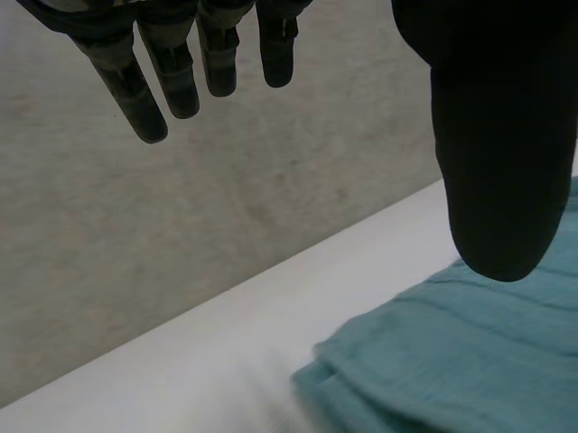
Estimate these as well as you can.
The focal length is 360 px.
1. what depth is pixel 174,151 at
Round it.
0.62 metres.
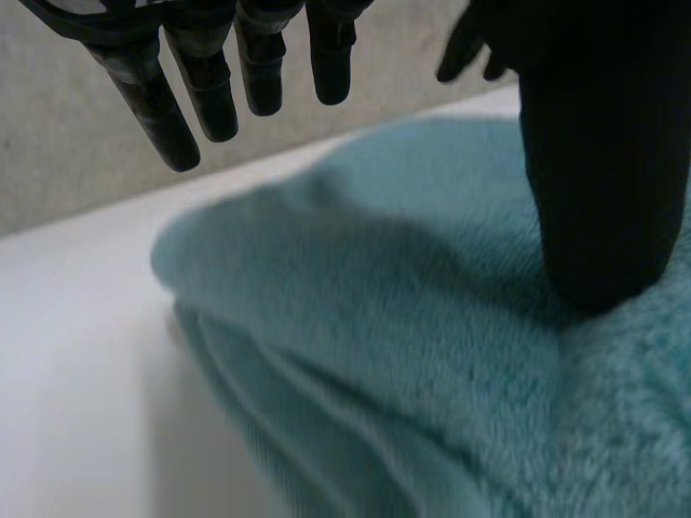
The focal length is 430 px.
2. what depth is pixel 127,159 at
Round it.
0.55 metres.
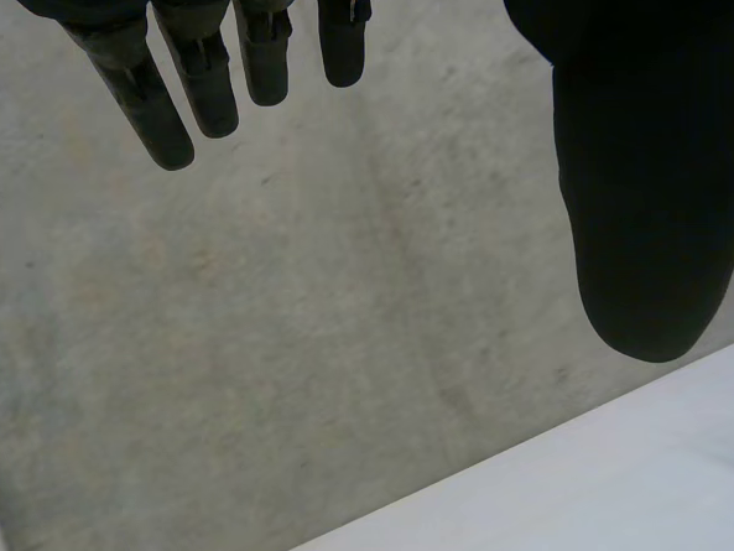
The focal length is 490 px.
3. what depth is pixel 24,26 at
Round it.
0.60 metres.
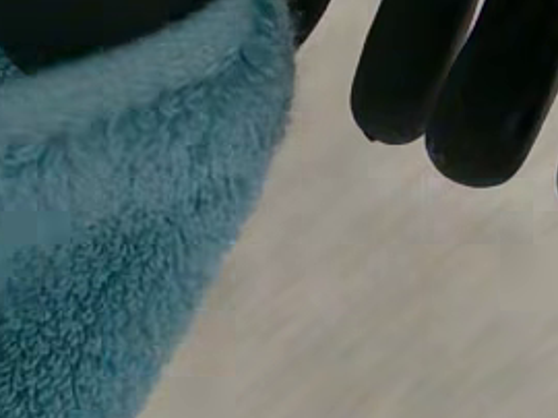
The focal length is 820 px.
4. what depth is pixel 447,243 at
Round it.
0.56 metres.
